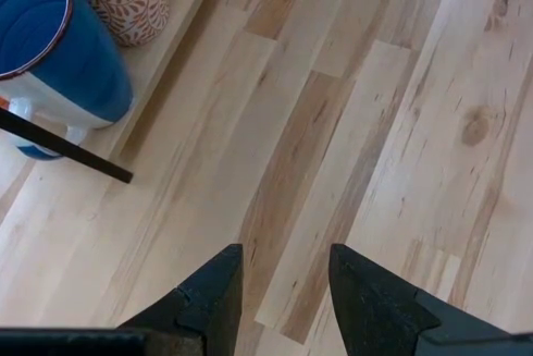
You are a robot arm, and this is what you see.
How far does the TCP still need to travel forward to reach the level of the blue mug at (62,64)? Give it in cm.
13.1cm
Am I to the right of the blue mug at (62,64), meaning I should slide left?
yep
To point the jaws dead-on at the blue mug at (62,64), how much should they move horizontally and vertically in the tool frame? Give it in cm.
13.1cm left, 6.0cm up
